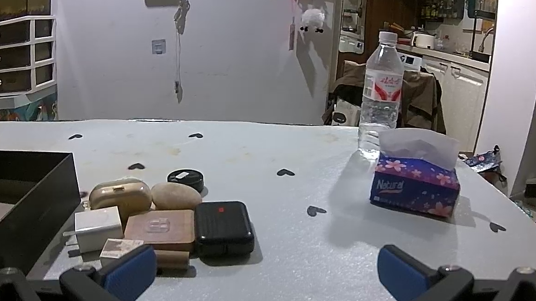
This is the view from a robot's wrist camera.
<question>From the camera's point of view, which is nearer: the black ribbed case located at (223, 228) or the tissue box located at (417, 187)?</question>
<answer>The black ribbed case</answer>
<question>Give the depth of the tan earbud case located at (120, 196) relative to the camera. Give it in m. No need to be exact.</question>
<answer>0.35 metres</answer>
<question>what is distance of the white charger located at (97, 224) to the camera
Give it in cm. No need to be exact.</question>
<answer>31 centimetres</answer>
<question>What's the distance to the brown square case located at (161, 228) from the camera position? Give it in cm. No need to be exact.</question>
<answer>33 centimetres</answer>
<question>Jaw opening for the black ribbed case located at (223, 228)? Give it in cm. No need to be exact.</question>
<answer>6 centimetres</answer>
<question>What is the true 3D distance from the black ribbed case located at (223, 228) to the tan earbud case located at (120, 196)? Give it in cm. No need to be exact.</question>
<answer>12 centimetres</answer>
